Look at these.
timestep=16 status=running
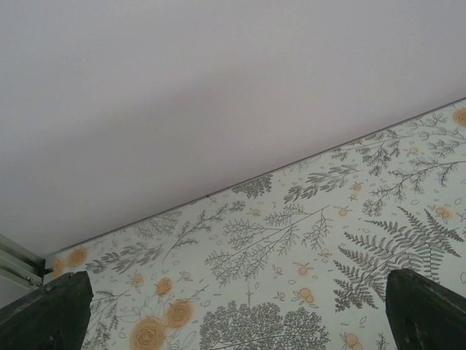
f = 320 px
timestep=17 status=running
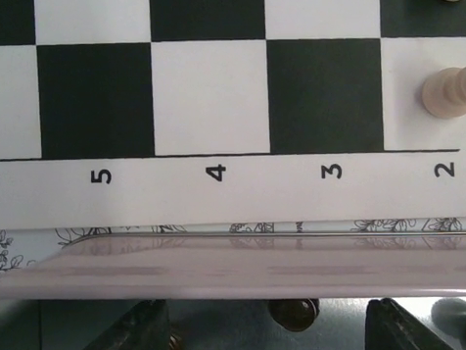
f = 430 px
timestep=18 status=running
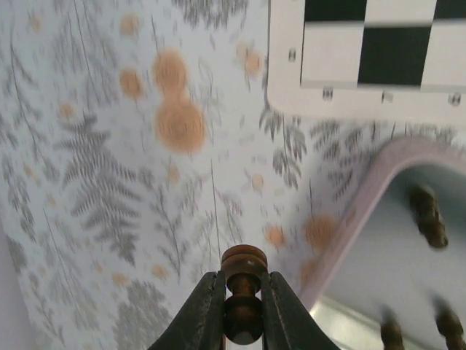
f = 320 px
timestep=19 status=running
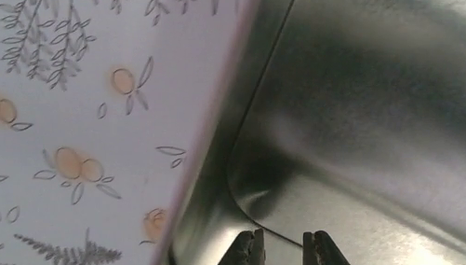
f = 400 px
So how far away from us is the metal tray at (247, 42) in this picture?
11.9 cm

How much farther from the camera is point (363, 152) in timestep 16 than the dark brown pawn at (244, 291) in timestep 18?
33.9 cm

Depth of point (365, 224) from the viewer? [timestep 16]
36.8 cm

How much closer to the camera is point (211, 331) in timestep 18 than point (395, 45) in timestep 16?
29.9 cm

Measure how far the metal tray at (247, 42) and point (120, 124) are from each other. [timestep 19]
5.5 cm

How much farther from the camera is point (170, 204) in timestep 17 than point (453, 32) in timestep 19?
4.0 cm

